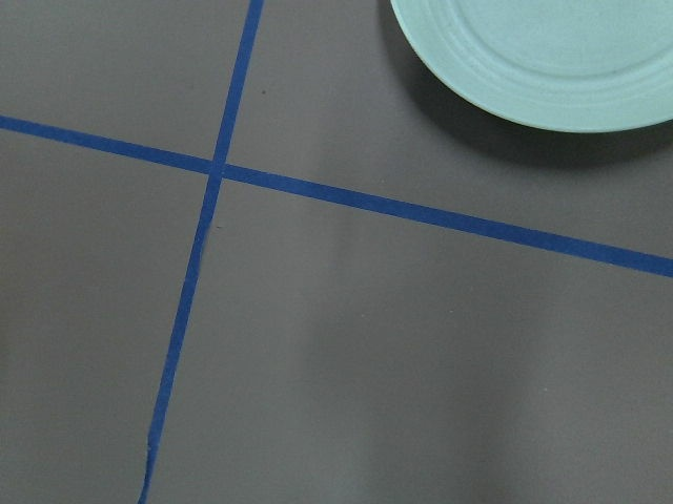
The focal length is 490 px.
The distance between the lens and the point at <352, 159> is 32 centimeters.
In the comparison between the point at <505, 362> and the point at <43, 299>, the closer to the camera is the point at <505, 362>.
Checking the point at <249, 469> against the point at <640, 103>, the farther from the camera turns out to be the point at <249, 469>.
